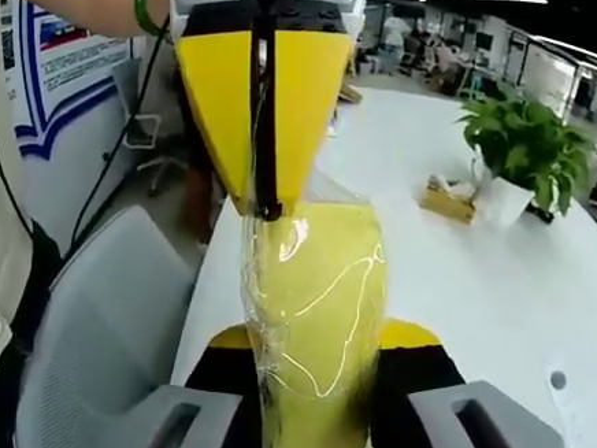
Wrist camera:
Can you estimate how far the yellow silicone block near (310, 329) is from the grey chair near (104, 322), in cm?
Roughly 36.6 cm.

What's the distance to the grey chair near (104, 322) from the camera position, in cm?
Roughly 30.5 cm.

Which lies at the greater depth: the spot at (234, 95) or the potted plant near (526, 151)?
The potted plant near (526, 151).

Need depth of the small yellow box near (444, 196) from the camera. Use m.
Roughly 0.605 m.

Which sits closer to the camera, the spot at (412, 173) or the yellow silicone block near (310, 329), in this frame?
The yellow silicone block near (310, 329).

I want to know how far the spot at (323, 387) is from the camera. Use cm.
Roughly 7.2 cm.

